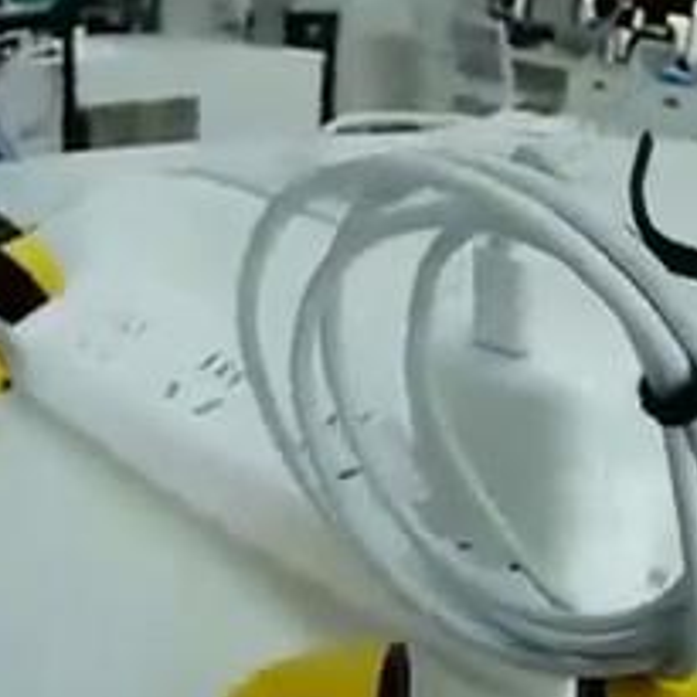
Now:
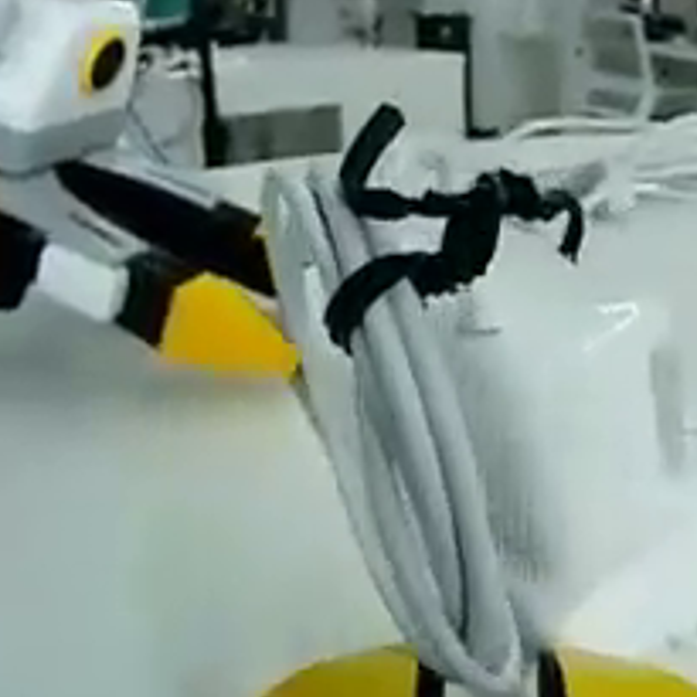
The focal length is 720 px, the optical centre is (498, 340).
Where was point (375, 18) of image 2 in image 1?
[248, 13]
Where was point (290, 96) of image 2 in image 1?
[152, 87]
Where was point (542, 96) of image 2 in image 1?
[402, 99]
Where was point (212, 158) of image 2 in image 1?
[70, 145]
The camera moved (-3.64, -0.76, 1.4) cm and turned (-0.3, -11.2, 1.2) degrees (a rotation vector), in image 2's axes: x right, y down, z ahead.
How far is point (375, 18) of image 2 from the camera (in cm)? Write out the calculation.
Same point in image 1: (248, 13)
Lens distortion: too large to triangulate
Depth by eye ≈ 500.9 cm
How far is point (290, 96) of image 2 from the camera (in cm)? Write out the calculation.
Same point in image 1: (152, 87)
Lens distortion: too large to triangulate
Depth by eye ≈ 191.3 cm
